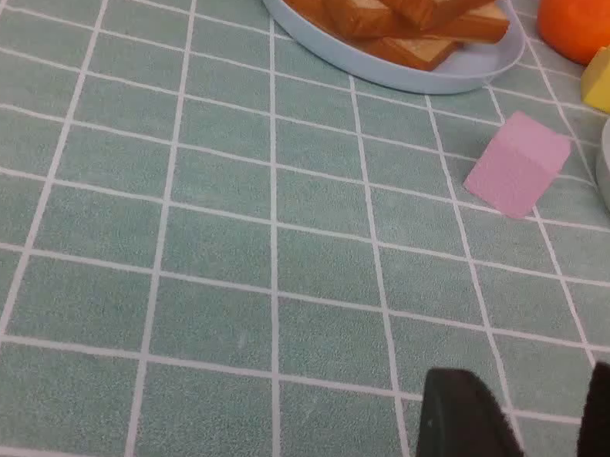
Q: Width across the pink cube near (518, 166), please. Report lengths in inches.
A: 1.4 inches.
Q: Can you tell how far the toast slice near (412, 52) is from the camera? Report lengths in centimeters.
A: 40.2 centimeters.
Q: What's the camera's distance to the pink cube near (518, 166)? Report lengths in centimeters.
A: 34.6 centimeters.
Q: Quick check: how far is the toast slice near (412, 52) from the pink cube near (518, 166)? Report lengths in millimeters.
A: 100 millimeters.
